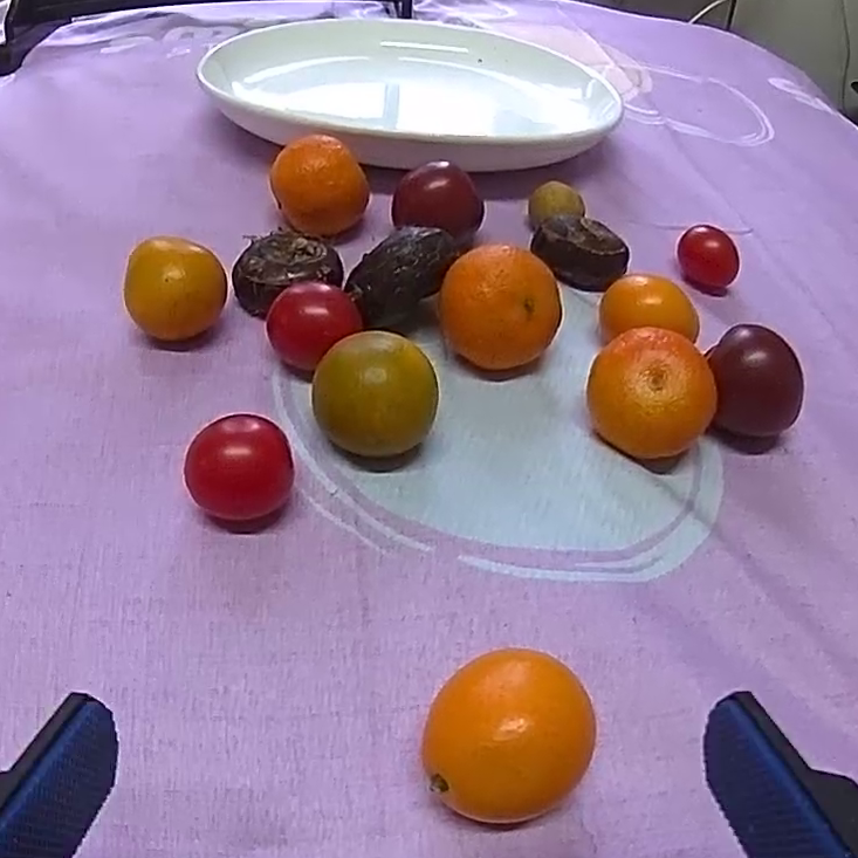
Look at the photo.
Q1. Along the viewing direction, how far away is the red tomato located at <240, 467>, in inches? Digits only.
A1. 7.4

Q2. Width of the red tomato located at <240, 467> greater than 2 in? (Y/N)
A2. N

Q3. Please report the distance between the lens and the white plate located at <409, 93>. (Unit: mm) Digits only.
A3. 412

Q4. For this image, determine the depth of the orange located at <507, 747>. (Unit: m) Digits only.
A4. 0.136

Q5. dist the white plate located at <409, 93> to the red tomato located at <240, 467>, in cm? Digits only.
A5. 34.2

